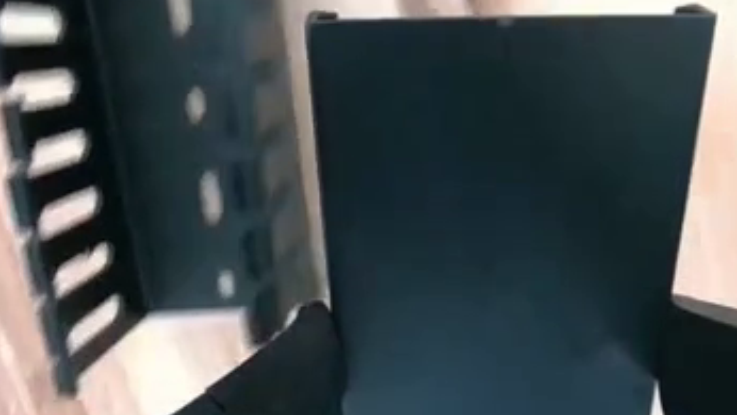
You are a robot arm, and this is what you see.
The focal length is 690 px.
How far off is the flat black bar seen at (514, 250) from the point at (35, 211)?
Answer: 0.105 m.
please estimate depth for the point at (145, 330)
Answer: 0.203 m.
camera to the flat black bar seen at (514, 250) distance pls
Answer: 0.096 m.
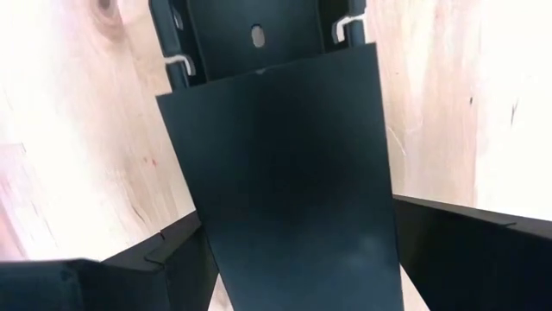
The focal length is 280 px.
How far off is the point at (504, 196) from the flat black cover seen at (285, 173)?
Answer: 0.119 m.
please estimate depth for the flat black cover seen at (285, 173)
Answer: 0.071 m.
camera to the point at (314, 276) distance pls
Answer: 0.081 m.
